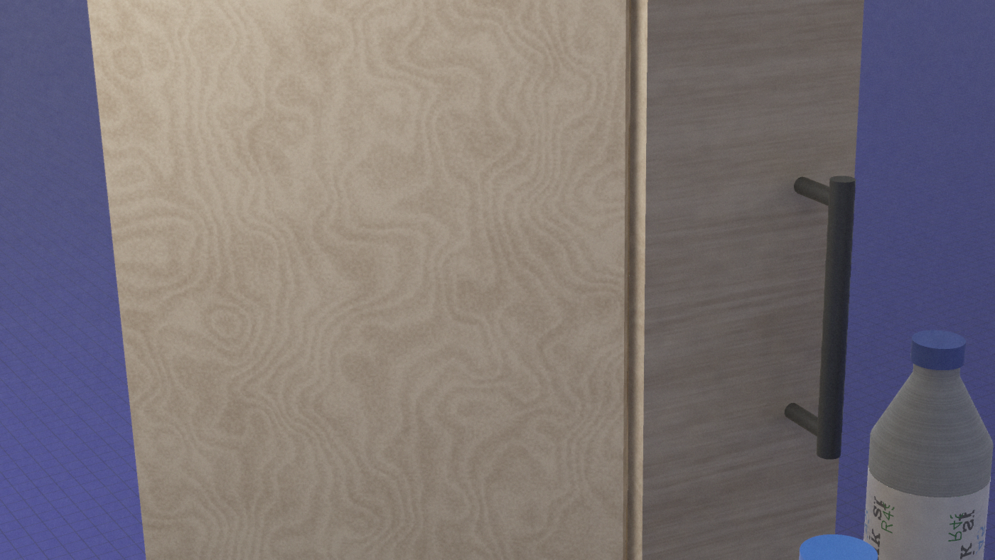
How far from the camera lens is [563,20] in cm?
65.2

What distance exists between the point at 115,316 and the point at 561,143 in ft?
3.244

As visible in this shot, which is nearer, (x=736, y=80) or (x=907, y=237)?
(x=736, y=80)

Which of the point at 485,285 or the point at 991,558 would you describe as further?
the point at 991,558

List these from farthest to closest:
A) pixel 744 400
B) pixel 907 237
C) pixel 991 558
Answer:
pixel 907 237, pixel 991 558, pixel 744 400

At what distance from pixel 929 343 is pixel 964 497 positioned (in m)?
0.090

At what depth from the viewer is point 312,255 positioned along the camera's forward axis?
0.705 meters

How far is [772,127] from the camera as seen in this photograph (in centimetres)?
68.5

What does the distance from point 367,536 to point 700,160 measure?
241mm

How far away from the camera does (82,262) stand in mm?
1733

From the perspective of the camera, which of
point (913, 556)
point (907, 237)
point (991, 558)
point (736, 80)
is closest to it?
point (736, 80)

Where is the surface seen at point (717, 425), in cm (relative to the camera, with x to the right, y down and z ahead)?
(10.1, 6.7, 72.0)

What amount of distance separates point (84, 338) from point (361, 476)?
840mm

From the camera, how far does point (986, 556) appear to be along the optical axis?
1.072m

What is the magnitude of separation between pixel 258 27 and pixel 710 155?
0.665ft

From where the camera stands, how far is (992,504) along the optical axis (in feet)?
3.750

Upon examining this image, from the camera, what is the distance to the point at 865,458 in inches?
48.06

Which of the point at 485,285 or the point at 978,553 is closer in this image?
the point at 485,285

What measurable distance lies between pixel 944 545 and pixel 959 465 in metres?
0.051

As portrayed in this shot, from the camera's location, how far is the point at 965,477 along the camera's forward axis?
88.7 centimetres

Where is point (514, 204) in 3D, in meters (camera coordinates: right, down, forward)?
(0.008, -0.033, 0.682)

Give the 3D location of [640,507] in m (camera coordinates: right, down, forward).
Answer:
(0.066, 0.104, 0.718)

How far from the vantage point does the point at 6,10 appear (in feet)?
11.354
